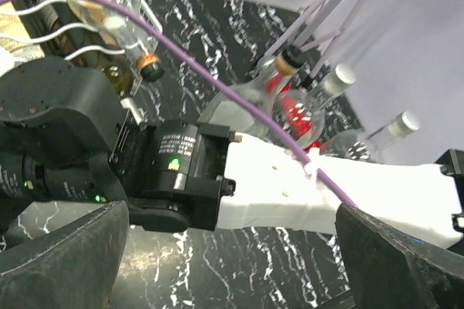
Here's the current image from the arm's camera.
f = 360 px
[INFO] gap fingertips the dark bottle at (25, 25): 44.3 cm
